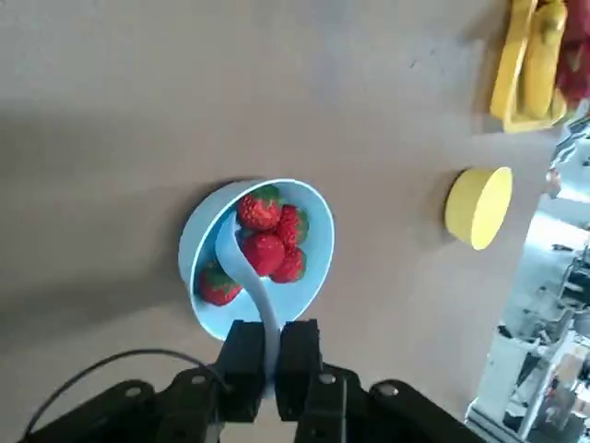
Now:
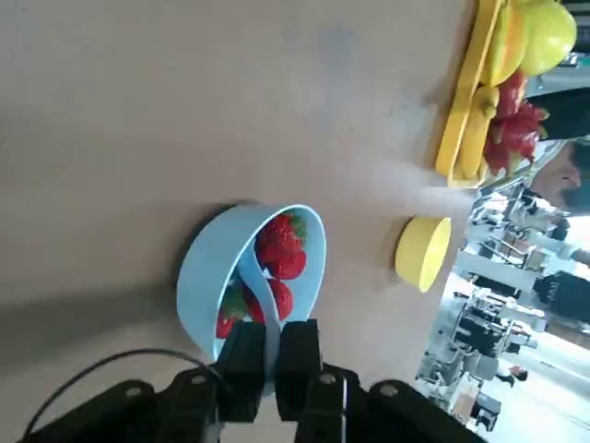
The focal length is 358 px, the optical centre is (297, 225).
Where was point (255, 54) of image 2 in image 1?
[229, 32]
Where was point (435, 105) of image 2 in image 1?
[481, 40]
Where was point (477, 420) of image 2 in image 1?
[586, 382]
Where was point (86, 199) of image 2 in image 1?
[84, 195]
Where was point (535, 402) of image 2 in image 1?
out of view
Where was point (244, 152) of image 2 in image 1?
[235, 131]
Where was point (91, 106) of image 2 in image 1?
[71, 114]
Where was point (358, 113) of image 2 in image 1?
[369, 68]
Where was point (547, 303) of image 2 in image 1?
out of view
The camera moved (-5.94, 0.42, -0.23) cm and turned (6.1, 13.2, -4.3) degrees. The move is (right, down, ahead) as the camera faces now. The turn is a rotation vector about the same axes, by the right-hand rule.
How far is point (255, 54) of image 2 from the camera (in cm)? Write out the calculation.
Same point in image 1: (229, 32)
Lens distortion: small
Without the rotation = (229, 32) rotated by (-6.1, -13.2, 4.3) degrees = (158, 60)
Disparity in x = 158 - 255 = -97 px
Pixels from centre = 158 - 297 = -139 px
Depth = (focal length * move right - pixels from centre * move ahead) / disparity = (358 * (-5.94) - (-139) * (-0.23)) / (-97) = (-2126.52 - 31.97) / (-97) = -2158.49 / (-97) = 22.3 cm
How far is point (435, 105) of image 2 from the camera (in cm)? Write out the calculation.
Same point in image 1: (481, 40)
Lens distortion: small
Without the rotation = (481, 40) rotated by (-6.1, -13.2, 4.3) degrees = (391, 109)
Disparity in x = 391 - 435 = -44 px
Pixels from centre = 391 - 297 = 94 px
Depth = (focal length * move right - pixels from centre * move ahead) / disparity = (358 * (-5.94) - 94 * (-0.23)) / (-44) = (-2126.52 - (-21.62)) / (-44) = -2104.9 / (-44) = 47.8 cm
